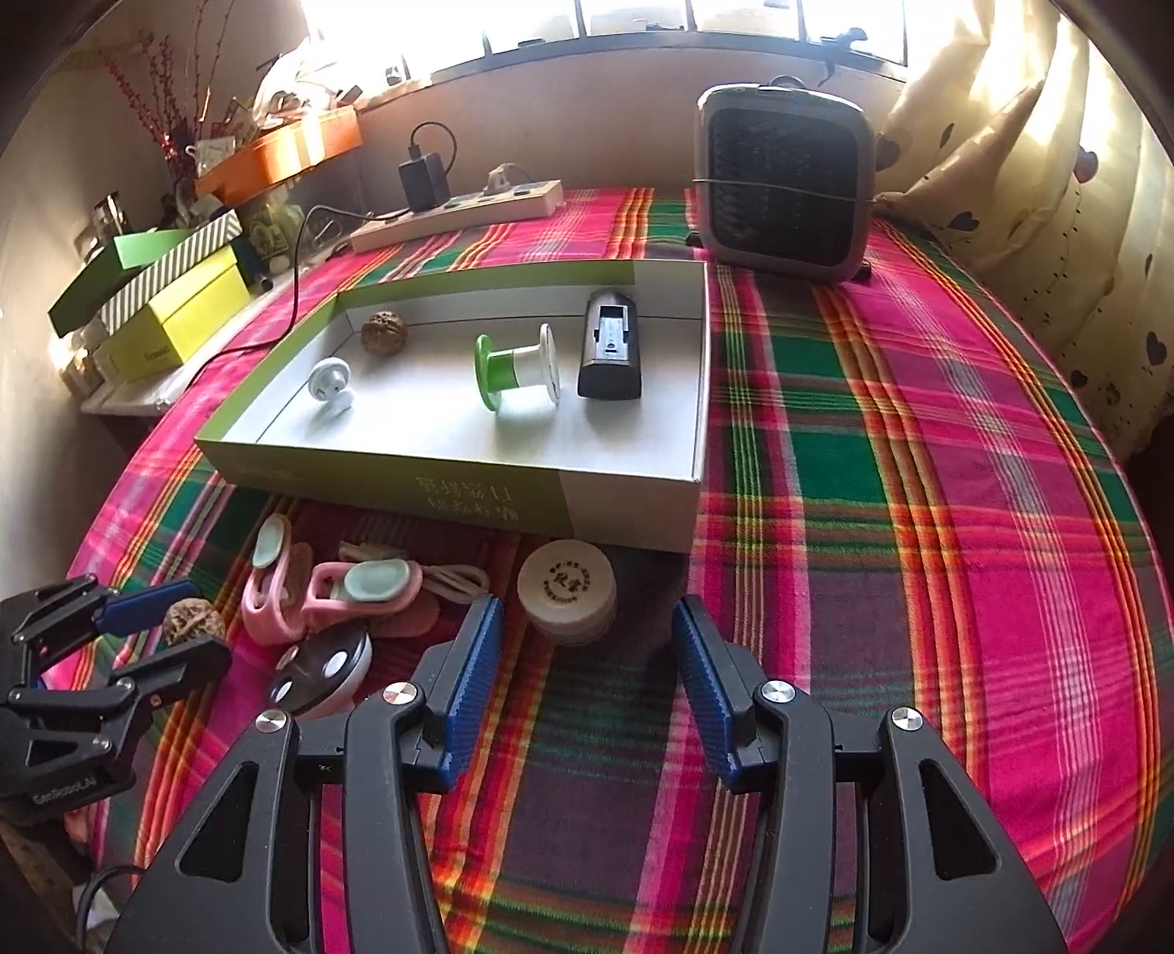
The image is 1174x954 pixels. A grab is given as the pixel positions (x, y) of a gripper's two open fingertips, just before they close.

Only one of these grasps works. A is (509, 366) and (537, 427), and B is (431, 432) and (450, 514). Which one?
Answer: A

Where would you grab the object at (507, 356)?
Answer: [[448, 420], [596, 370]]

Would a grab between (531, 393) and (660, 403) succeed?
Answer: No

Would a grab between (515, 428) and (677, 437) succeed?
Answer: No

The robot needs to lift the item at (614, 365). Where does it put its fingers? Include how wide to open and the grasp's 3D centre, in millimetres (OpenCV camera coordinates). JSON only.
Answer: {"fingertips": [[562, 341], [671, 371]], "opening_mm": 60, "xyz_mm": [14, -64, 204]}

